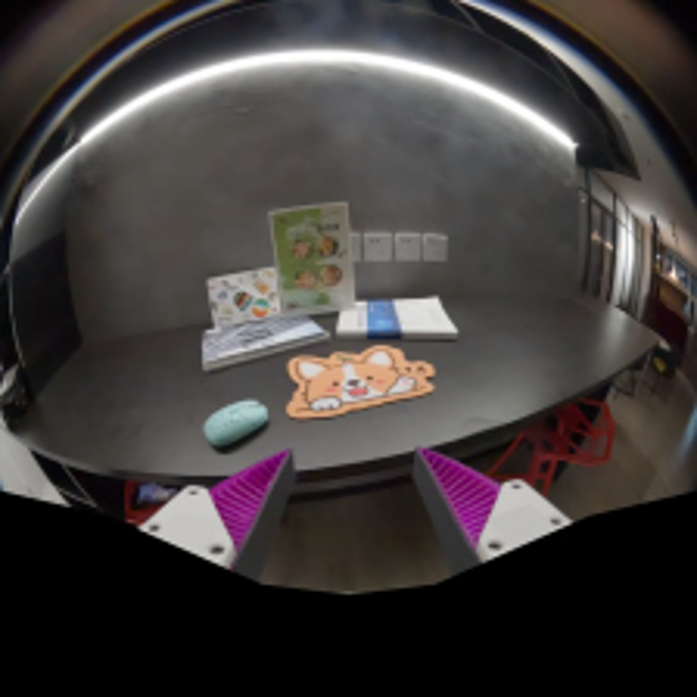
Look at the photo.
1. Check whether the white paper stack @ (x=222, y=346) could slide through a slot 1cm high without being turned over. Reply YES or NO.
NO
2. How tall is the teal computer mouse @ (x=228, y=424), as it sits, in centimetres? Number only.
3.8
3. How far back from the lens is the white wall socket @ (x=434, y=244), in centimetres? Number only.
83.4
